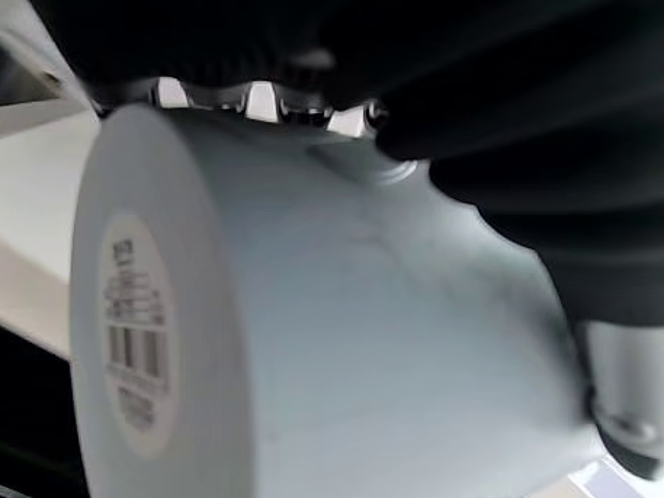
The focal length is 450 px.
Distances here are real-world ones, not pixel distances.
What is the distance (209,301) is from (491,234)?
0.055 m

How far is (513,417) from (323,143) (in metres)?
0.062

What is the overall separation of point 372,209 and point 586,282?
35mm

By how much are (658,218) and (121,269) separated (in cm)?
8.8

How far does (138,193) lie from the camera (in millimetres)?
81

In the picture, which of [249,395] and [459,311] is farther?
[459,311]

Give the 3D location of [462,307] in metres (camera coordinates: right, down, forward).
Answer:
(0.023, 0.010, 0.080)

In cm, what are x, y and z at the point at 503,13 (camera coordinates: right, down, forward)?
(1.7, -2.3, 5.0)

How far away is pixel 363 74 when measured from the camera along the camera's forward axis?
62 millimetres

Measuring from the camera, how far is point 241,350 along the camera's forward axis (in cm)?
6.0

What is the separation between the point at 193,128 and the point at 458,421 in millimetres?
66

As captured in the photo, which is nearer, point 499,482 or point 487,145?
point 487,145

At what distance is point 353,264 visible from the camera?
0.072m

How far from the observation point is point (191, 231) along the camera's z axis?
0.069 metres

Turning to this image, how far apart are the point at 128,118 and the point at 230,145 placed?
0.080ft

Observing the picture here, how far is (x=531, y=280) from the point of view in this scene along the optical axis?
0.090 meters

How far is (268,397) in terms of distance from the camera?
0.195 ft

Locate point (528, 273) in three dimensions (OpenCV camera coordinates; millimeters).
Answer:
(38, 5, 90)

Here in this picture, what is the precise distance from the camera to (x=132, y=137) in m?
0.082

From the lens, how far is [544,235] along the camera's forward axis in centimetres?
6.9
